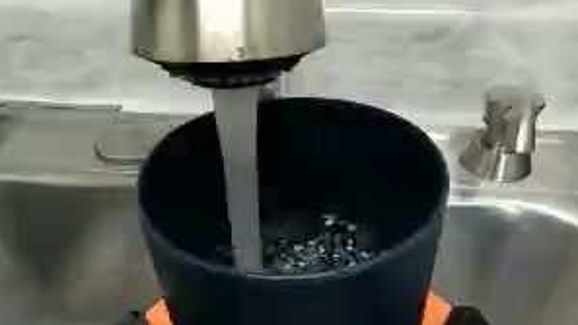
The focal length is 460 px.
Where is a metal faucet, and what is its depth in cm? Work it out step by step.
Position in the image: (497, 152)
Edges: (490, 180), (517, 86)
Apparent span = sqrt((517 - 490)^2 + (180 - 86)^2) = 98 px
Physical span: about 6.8 cm
Depth = focal length * physical span / apparent span = 460 * 6.8 / 98 = 31.9 cm
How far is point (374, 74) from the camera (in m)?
0.409
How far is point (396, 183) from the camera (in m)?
0.151
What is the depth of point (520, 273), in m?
0.338
